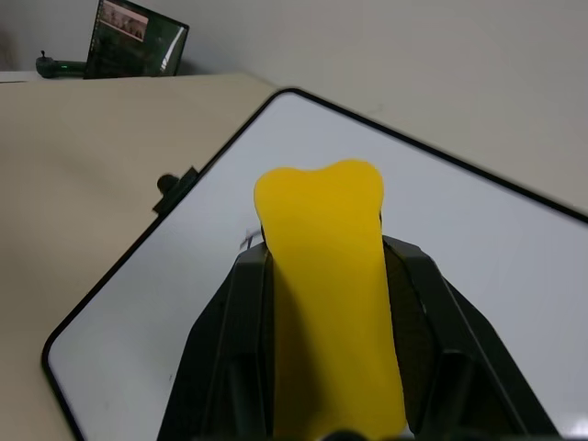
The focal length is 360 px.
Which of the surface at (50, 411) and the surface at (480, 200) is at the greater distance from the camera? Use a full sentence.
Between the surface at (480, 200) and the surface at (50, 411), the one that lies farther from the camera is the surface at (50, 411).

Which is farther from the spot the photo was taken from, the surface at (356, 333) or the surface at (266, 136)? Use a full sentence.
In terms of distance to the camera, between the surface at (356, 333) and the surface at (266, 136) the larger belongs to the surface at (266, 136).

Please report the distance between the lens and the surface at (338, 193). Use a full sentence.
From where the picture was taken, the surface at (338, 193) is about 0.10 metres away.

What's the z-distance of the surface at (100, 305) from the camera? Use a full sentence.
The surface at (100, 305) appears at a camera distance of 0.19 metres.

